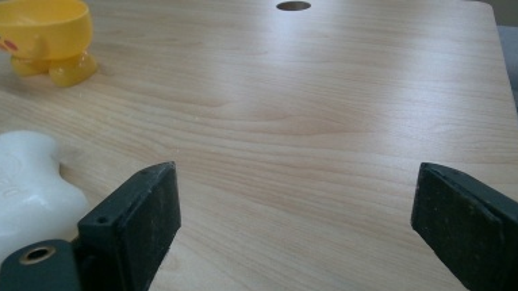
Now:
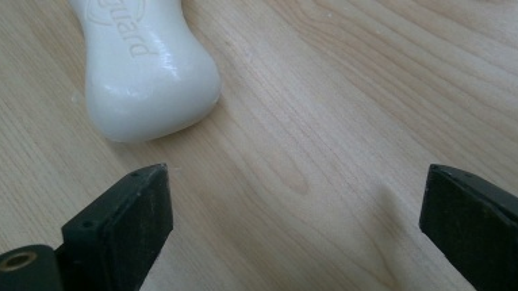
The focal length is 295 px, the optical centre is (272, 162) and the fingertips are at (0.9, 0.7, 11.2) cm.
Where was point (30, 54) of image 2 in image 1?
out of view
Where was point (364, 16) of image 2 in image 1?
[201, 145]
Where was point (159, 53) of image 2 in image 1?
[30, 191]
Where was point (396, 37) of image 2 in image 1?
[226, 150]
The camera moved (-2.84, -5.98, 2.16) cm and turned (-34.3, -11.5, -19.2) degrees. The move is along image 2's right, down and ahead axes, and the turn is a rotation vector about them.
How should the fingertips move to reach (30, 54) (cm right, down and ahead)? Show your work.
Same point in image 1: out of view, so can't triangulate
Estimated depth ≈ 14.0 cm
Right of the camera = (x - centre x) * depth / focal length = (30 - 272) * 14.0 / 295 = -11.5 cm
Down from the camera = (y - centre y) * depth / focal length = (54 - 162) * 14.0 / 295 = -5.1 cm
Offset = (right, down, depth) - fingertips = (-11.5, -5.1, 14.0) - (0.9, 0.7, 11.2) = (-12.4, -5.8, 2.8) cm
Is that point where the fingertips would close? no
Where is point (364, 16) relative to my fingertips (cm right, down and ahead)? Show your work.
Same point in image 1: (201, 145)
Lens distortion: small
With the camera's turn undone = (201, 145) rotated by (34.3, 11.5, 19.2) degrees = (298, -78)
Shift in y = -78 - 16 = -94 px
Pixels from centre = -78 - 162 = -240 px
Depth = (focal length * move down - pixels from centre * move ahead) / shift = (295 * (-5.98) - (-240) * 2.16) / (-94) = (-1764.1 - (-518.4)) / (-94) = -1245.7 / (-94) = 13.3 cm
Right of the camera = (x - centre x) * depth / focal length = (364 - 272) * 13.3 / 295 = 4.1 cm
Down from the camera = (y - centre y) * depth / focal length = (16 - 162) * 13.3 / 295 = -6.6 cm
Offset = (right, down, depth) - fingertips = (4.1, -6.6, 13.3) - (0.9, 0.7, 11.2) = (3.2, -7.3, 2.1) cm
Is that point where the fingertips would close? no
